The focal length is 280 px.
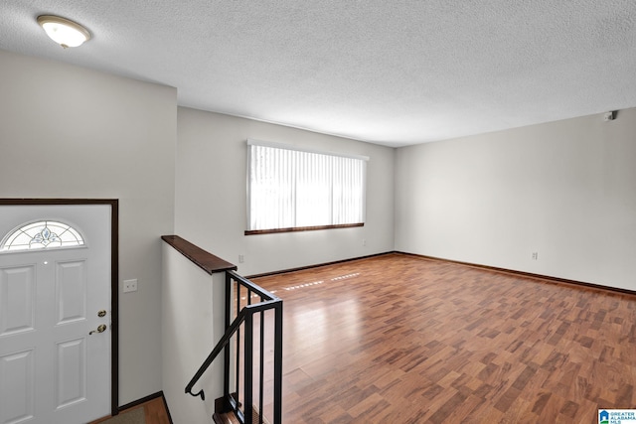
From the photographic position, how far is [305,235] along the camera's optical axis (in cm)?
570

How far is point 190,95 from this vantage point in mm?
3631

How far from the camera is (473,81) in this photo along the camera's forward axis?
3.18 meters

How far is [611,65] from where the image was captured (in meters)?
2.77

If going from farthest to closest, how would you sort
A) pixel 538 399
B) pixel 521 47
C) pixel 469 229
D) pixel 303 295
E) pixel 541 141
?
pixel 469 229 → pixel 541 141 → pixel 303 295 → pixel 521 47 → pixel 538 399

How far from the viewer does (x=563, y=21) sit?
82.0 inches

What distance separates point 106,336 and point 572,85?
560 centimetres

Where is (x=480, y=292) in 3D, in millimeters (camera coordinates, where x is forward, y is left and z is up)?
(4391, -2513, -1245)

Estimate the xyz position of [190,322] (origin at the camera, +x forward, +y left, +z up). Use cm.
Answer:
(207, 93, -81)

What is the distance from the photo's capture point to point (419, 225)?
23.0ft

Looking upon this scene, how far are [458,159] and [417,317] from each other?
13.6 feet

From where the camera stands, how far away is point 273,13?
201 cm

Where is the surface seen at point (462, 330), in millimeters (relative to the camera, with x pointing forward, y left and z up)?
(3107, -1583, -1294)

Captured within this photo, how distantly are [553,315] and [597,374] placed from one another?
53.0 inches

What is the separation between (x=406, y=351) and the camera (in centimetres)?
268

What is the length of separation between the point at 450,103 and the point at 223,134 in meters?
3.42

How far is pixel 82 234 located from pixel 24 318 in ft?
2.45

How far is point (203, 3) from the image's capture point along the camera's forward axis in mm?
1906

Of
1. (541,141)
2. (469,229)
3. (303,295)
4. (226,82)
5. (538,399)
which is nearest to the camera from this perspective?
(538,399)

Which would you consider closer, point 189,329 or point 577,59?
point 189,329

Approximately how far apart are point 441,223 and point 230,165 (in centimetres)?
483

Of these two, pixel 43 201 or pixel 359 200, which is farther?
pixel 359 200

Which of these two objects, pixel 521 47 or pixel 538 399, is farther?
pixel 521 47
